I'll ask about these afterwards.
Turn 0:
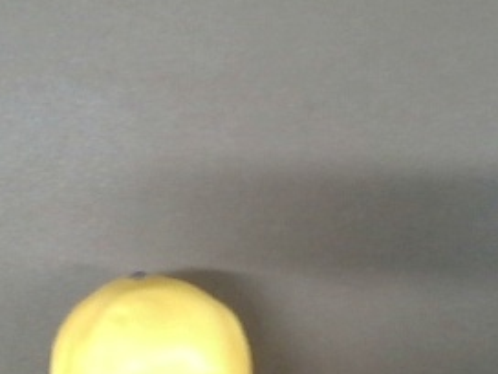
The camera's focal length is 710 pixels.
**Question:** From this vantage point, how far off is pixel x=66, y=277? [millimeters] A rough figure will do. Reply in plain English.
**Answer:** Pixel x=66, y=277 sits about 183 mm away.

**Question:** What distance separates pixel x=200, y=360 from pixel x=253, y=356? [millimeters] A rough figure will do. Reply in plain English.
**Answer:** Somewhere around 38 mm.

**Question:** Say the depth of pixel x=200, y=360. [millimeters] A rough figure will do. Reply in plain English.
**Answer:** Roughly 142 mm from the viewpoint.

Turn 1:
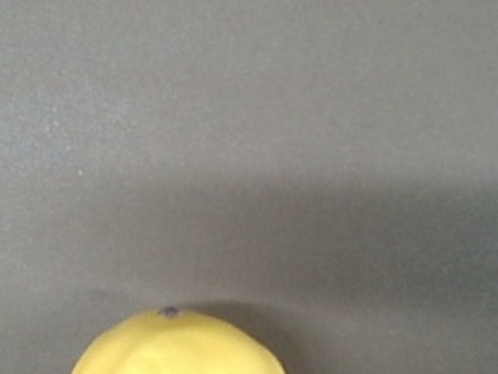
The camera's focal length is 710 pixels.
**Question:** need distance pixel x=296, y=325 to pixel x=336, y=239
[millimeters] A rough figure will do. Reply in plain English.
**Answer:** My estimate is 22 mm.

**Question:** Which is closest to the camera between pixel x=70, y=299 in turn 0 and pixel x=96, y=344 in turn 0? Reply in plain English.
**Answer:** Pixel x=96, y=344 in turn 0 is closer to the camera.

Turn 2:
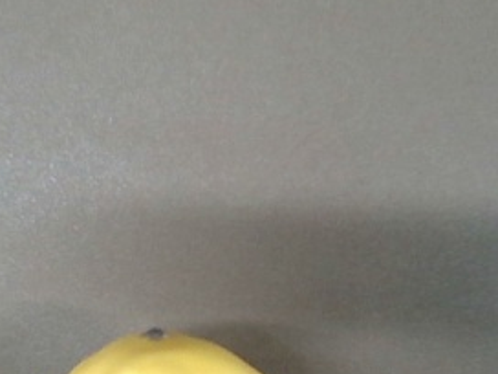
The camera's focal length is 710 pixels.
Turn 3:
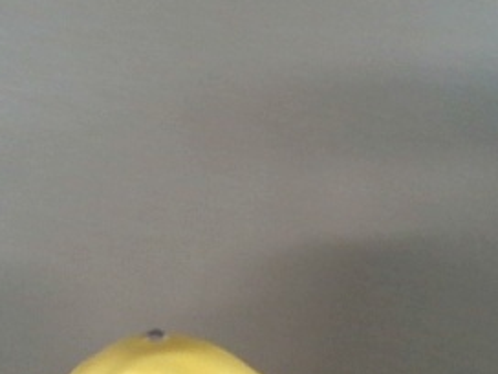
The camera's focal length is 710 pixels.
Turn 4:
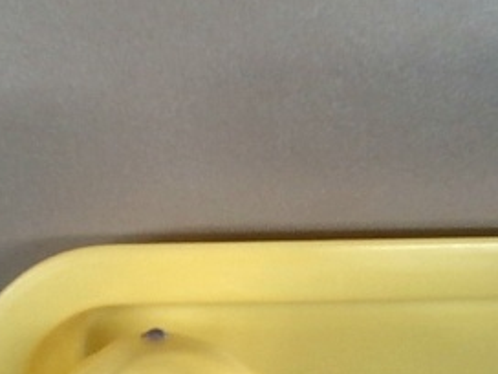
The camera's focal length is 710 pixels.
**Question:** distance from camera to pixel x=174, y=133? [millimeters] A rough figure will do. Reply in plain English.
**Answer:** The depth is 169 mm.

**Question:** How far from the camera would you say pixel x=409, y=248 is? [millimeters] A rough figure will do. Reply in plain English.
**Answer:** Looks like 165 mm.

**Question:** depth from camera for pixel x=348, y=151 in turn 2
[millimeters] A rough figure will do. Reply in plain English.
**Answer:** It's roughly 168 mm from the lens.

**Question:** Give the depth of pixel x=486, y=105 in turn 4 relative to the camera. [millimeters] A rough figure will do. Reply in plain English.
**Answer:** It's 177 mm away.

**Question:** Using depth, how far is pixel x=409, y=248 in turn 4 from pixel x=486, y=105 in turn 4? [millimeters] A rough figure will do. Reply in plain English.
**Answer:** The distance is about 41 mm.

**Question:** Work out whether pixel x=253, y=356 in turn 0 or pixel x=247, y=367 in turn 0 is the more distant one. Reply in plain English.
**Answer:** It would be pixel x=253, y=356 in turn 0.

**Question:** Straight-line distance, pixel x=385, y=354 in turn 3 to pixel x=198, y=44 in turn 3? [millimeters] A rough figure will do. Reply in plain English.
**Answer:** 119 mm or so.

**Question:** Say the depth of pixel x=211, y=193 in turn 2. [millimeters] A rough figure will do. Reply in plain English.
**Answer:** 168 mm.

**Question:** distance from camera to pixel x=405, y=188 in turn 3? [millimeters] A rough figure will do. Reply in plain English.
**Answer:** 233 mm, roughly.

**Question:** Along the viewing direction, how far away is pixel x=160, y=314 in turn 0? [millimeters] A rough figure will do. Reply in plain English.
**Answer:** Looks like 144 mm.

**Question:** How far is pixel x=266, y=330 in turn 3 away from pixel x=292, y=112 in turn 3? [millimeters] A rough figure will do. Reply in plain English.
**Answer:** approx 72 mm

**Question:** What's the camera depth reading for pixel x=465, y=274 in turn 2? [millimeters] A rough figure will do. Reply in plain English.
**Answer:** 167 mm from the camera.

